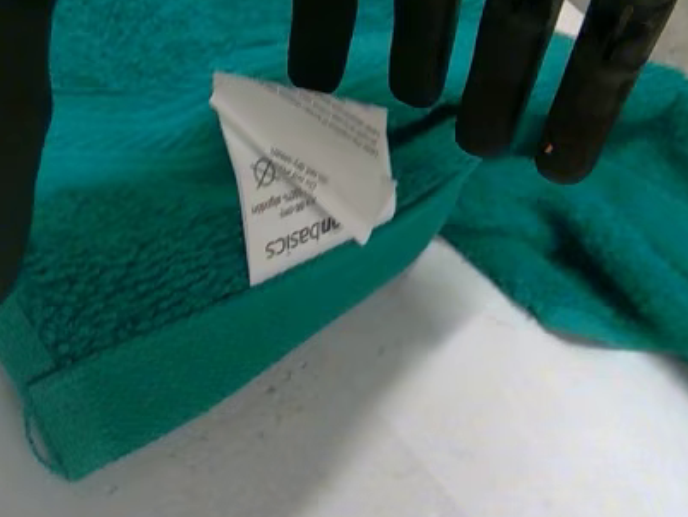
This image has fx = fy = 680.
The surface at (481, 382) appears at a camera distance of 20 cm.
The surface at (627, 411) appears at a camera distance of 23 cm.
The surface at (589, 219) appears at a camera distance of 26 cm.
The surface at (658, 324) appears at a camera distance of 26 cm.
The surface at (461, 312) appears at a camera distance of 21 cm.
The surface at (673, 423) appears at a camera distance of 24 cm.
